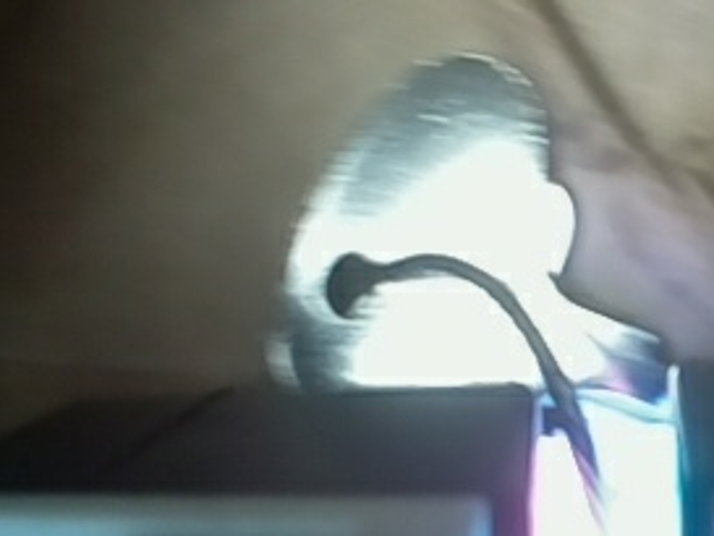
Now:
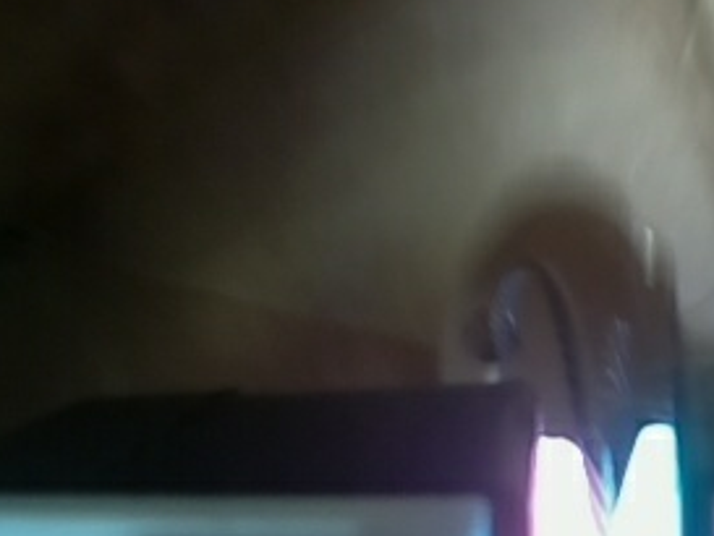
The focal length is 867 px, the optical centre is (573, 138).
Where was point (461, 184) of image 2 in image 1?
[230, 160]
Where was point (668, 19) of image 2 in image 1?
out of view
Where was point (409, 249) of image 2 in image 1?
[178, 254]
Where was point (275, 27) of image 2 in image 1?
out of view
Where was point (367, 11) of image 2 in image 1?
out of view
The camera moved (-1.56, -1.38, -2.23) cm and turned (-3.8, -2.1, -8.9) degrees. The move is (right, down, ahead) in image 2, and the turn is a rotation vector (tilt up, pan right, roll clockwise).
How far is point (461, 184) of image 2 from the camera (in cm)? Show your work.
In image 1: (230, 160)
Lens distortion: small
Without the rotation = (230, 160) rotated by (3.8, 2.1, 8.9) degrees = (270, 52)
Disparity in x = 270 - 461 = -191 px
Pixels from centre = 270 - 573 = -303 px
Depth = (focal length · move right - pixels from centre · move ahead) / disparity = (867 · (-1.56) - (-303) · (-2.23)) / (-191) = (-1352.52 - 675.69) / (-191) = -2028.21 / (-191) = 10.6 cm
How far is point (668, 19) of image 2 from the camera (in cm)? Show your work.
In image 1: out of view, so can't triangulate
Estimated depth ≈ 10.1 cm
